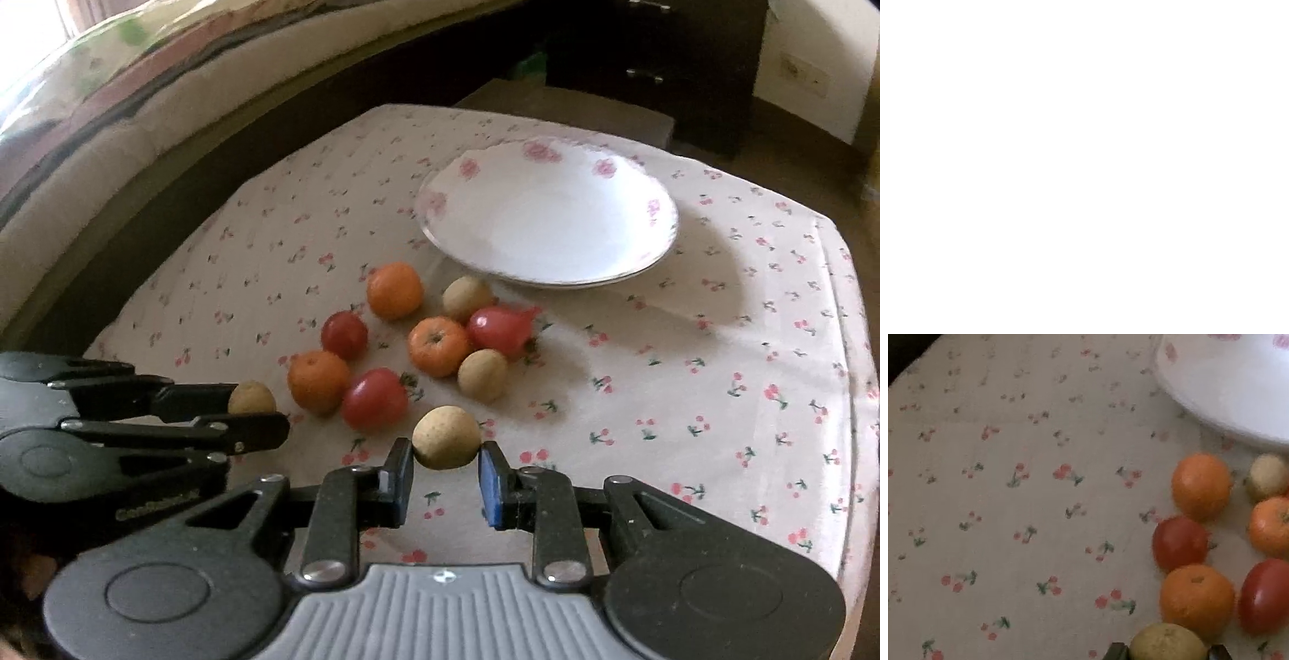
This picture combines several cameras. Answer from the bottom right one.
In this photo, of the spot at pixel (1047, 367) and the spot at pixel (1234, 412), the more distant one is the spot at pixel (1047, 367).
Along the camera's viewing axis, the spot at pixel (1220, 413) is 29.3 cm out.
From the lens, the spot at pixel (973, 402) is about 31.7 cm away.
